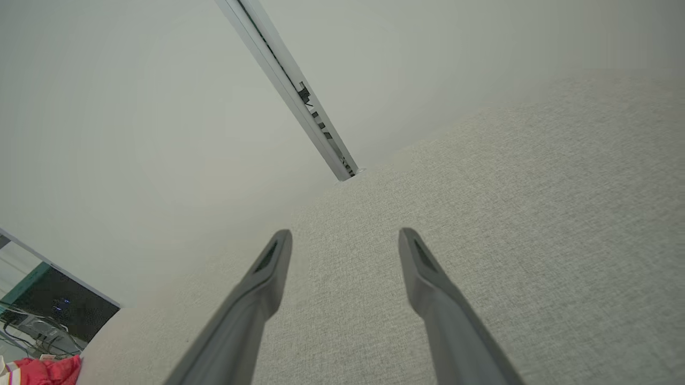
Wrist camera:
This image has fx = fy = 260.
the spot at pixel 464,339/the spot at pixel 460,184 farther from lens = The spot at pixel 460,184
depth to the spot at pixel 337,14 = 54.0 centimeters
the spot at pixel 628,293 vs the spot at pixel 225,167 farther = The spot at pixel 225,167
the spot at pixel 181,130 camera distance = 64.8 centimeters
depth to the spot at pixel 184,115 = 62.9 centimeters
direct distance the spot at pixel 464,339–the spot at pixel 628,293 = 15.1 centimeters
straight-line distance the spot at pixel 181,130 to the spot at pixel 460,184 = 66.3 centimeters
